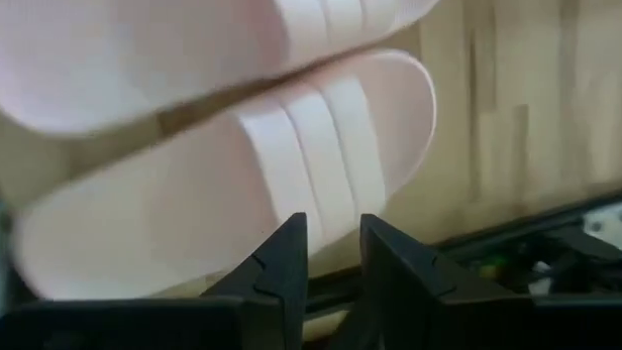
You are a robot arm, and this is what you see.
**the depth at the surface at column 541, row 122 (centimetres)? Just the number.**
25.8

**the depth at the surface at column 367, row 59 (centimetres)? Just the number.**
20.4

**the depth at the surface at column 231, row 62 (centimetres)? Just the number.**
19.6

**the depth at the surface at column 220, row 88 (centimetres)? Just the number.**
19.9

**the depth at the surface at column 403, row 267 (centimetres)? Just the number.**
7.1

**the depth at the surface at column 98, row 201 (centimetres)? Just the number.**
20.0

